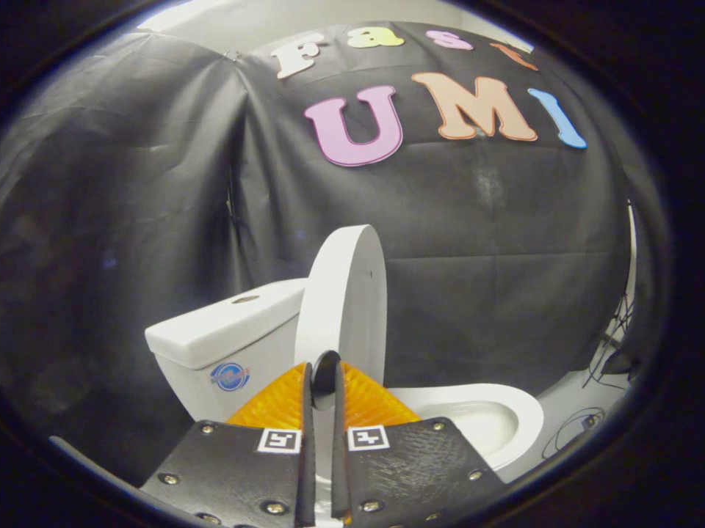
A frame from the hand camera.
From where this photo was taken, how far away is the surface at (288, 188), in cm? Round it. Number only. 74
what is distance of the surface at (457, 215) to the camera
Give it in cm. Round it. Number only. 59
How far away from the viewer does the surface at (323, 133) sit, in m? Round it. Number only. 0.68
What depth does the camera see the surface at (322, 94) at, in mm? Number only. 667
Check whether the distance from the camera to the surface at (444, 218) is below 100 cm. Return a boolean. True
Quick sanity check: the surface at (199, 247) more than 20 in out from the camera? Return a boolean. True
